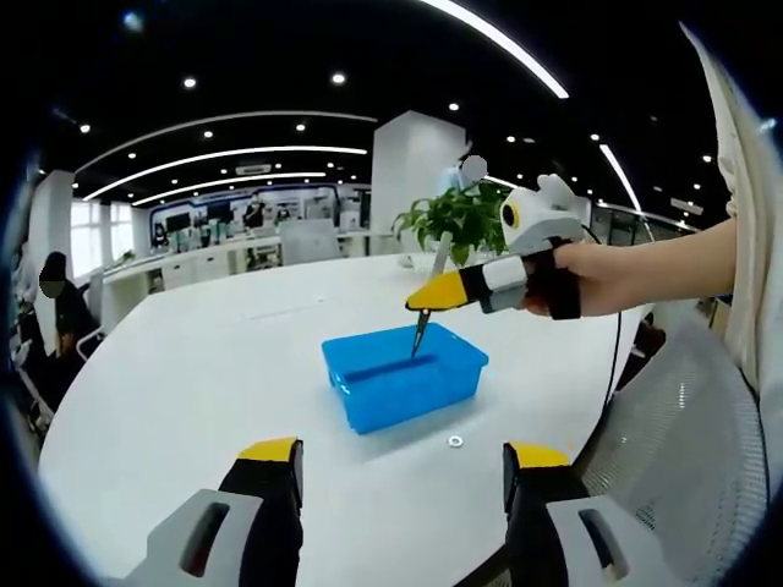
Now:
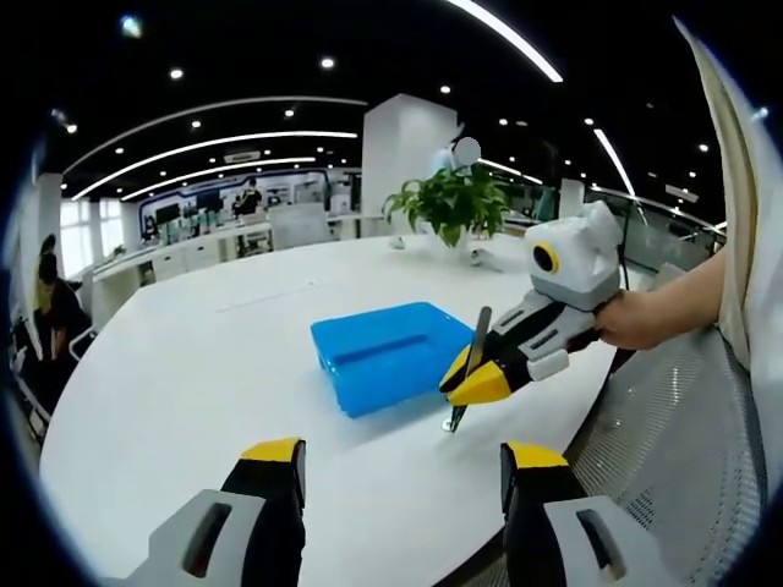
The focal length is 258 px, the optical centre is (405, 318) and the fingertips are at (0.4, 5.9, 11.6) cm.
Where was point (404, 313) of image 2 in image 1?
[413, 333]
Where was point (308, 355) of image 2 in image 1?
[318, 372]
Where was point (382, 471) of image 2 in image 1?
[390, 486]
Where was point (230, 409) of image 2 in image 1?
[238, 420]
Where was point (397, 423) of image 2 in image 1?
[405, 440]
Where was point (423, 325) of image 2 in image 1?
[432, 346]
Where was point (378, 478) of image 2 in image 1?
[386, 493]
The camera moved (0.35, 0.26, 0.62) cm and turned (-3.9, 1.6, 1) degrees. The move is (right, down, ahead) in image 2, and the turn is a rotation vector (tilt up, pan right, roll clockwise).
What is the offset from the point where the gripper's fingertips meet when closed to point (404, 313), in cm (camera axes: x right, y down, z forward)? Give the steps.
In image 1: (413, 333)
Lens distortion: small
Corrected for the turn = (413, 333) rotated by (3.9, -1.6, -1) degrees = (406, 315)
Parallax in x = 406 - 404 = 2 px, too small to triangulate
Depth by eye ≈ 35.2 cm
Right of the camera = (x - centre x) × depth / focal length = (404 - 405) × 35.2 / 258 = -0.1 cm
Down from the camera = (y - centre y) × depth / focal length = (313 - 318) × 35.2 / 258 = -0.7 cm
From the fingertips = (right, down, depth) - fingertips = (-0.1, -0.7, 35.2) - (0.4, 5.9, 11.6) = (-0.5, -6.6, 23.6) cm
Would closing now pinch that exact spot? no
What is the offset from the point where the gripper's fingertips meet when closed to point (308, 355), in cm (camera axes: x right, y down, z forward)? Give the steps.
In image 1: (318, 372)
Lens distortion: small
Corrected for the turn = (318, 372) rotated by (3.9, -1.6, -1) degrees = (312, 356)
Parallax in x = 312 - 308 = 4 px, too small to triangulate
Depth by eye ≈ 33.0 cm
Right of the camera ≈ -13.1 cm
Down from the camera ≈ 5.0 cm
From the fingertips = (right, down, depth) - fingertips = (-13.1, 5.0, 33.0) - (0.4, 5.9, 11.6) = (-13.5, -0.9, 21.4) cm
Would closing now pinch that exact spot? no
